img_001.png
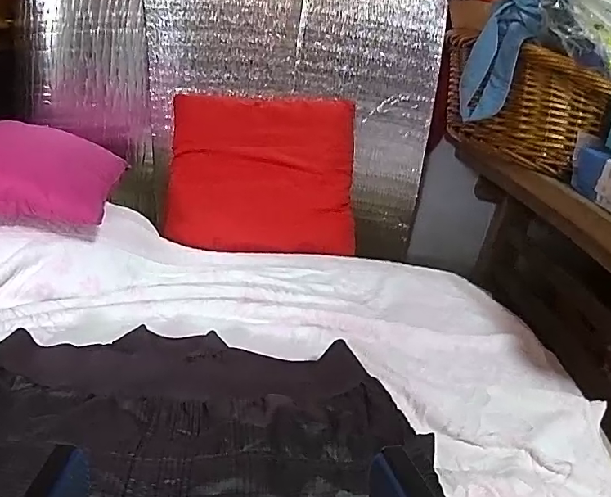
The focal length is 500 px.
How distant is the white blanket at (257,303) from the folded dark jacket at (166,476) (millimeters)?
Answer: Roughly 393 millimeters
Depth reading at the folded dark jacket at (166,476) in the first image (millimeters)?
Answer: Roughly 341 millimeters
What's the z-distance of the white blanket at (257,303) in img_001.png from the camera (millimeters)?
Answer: Roughly 722 millimeters
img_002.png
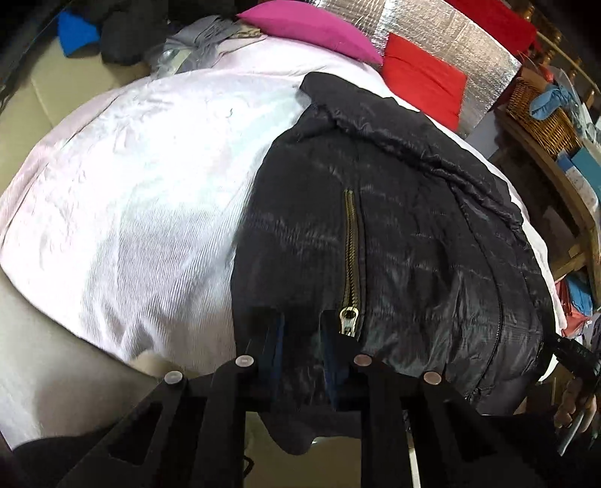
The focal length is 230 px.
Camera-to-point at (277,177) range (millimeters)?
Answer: Roughly 201 millimeters
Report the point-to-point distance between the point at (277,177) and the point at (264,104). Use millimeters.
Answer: Roughly 176 millimeters
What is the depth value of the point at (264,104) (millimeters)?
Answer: Roughly 283 millimeters
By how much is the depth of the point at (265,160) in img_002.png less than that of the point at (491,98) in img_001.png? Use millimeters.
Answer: 556 millimeters
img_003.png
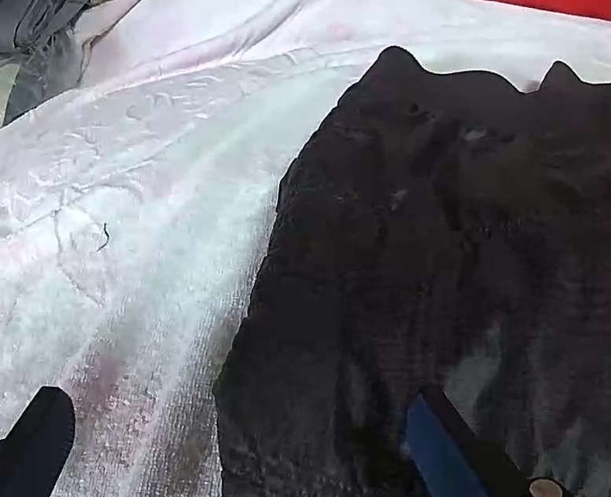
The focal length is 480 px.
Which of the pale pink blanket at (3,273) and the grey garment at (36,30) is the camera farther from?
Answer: The grey garment
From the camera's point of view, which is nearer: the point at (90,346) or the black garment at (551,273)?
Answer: The black garment at (551,273)
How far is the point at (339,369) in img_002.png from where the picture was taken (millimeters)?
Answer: Roughly 73 millimeters
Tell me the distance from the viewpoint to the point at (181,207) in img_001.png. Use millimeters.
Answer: Roughly 975 millimeters
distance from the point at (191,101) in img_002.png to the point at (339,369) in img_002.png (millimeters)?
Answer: Roughly 371 millimeters
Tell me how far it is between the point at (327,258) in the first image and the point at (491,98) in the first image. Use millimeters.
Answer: Roughly 420 millimeters
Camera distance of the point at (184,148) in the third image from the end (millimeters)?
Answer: Roughly 1048 millimeters
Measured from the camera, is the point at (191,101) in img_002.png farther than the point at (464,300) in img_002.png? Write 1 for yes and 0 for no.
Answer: 1
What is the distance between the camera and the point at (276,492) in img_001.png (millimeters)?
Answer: Roughly 341 millimeters
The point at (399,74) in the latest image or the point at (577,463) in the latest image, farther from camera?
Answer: The point at (399,74) in the latest image
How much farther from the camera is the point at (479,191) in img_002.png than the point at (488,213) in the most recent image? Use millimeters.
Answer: 83 millimeters
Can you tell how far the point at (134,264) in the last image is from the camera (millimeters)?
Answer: Roughly 245 millimeters
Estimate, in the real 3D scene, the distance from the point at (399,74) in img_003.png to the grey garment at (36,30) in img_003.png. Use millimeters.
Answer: Roughly 386 millimeters
